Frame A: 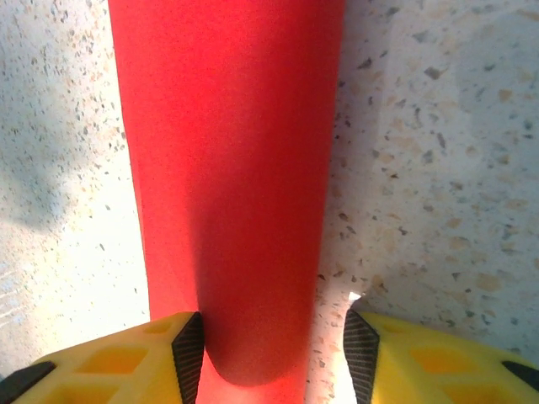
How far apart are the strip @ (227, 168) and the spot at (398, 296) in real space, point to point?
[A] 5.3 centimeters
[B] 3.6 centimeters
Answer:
A
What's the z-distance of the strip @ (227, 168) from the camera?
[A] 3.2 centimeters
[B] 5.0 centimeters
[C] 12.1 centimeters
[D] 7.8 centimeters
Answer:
D
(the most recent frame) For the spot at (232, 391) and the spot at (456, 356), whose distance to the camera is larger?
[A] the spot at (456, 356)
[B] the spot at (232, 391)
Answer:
B
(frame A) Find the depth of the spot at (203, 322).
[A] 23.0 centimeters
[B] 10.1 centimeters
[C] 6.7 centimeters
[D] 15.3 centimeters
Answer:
B
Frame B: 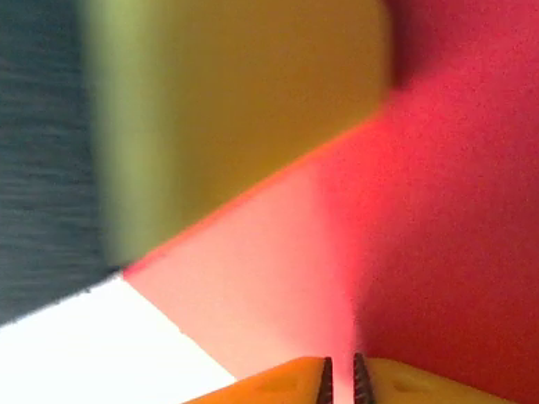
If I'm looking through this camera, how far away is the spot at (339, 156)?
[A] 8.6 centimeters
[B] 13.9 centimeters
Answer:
A
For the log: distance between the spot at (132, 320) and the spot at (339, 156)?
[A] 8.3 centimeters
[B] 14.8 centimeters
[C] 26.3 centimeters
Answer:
A
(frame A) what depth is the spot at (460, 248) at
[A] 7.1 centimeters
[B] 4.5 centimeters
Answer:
A
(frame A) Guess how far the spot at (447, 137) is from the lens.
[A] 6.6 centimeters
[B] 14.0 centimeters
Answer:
A
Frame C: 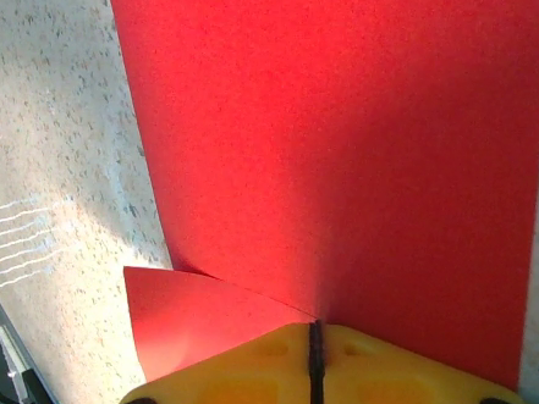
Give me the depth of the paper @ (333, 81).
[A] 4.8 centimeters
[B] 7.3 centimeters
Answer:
B
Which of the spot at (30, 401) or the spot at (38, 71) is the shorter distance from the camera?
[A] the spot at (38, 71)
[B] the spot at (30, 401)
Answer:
A
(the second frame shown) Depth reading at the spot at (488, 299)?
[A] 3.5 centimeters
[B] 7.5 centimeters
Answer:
B
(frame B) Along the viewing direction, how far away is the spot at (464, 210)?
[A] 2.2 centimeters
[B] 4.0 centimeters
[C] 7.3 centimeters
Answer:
C
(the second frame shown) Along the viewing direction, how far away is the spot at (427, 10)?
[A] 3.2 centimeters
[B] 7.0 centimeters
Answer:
B
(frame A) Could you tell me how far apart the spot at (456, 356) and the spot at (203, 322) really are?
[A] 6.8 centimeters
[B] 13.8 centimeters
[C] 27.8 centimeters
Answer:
A
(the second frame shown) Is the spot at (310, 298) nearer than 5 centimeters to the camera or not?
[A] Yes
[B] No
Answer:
B
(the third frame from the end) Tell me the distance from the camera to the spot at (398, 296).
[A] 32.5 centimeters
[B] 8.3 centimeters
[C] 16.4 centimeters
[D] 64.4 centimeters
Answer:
B
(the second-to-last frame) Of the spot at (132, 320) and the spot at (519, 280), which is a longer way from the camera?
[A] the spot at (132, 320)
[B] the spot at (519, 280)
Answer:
A
